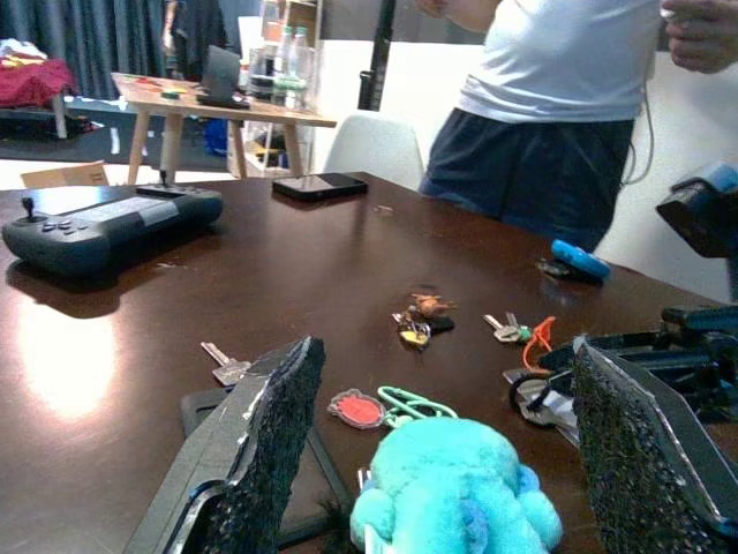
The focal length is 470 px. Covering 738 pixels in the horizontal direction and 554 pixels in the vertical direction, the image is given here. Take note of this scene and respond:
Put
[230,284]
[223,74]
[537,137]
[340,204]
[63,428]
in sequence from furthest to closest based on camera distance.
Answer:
[223,74]
[537,137]
[340,204]
[230,284]
[63,428]

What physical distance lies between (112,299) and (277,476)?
325mm

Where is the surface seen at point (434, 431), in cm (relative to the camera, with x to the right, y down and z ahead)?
(2.7, 7.6, 22.6)

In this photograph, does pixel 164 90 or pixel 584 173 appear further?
pixel 164 90

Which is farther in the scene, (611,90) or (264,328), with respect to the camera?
(611,90)

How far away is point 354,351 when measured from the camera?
34.5 centimetres

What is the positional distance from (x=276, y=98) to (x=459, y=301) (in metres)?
1.248

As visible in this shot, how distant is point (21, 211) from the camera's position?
488mm

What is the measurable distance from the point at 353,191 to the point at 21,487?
637mm

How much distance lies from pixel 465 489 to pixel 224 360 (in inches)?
7.15

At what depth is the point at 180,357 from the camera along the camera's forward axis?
30.4 cm

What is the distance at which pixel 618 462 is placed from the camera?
8.5cm

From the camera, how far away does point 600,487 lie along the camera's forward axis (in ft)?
0.301

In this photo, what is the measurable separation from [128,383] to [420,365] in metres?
0.191

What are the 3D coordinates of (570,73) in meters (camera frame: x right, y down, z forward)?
(0.322, -0.334, 0.785)

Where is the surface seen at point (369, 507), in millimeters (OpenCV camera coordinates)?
(-3, 98, 195)

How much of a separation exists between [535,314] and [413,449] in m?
0.276

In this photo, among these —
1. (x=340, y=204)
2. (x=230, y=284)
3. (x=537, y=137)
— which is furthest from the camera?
(x=537, y=137)

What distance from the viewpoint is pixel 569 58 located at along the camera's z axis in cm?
77.6

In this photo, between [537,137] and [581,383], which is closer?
[581,383]

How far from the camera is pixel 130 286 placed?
375 mm

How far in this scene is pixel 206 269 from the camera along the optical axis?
42.6cm

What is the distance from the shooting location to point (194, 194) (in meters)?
0.494
